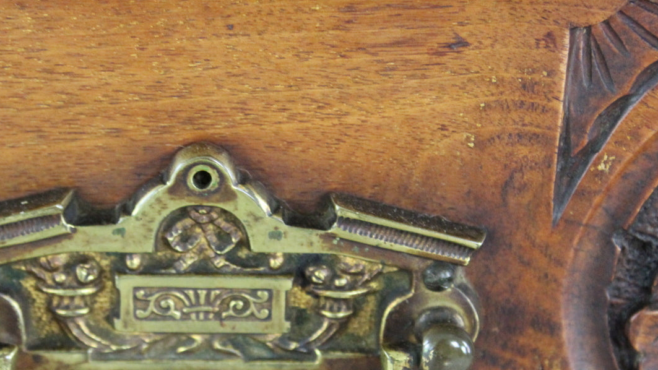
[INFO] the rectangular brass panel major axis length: 3.2 centimetres
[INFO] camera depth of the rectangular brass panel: 28.8 centimetres
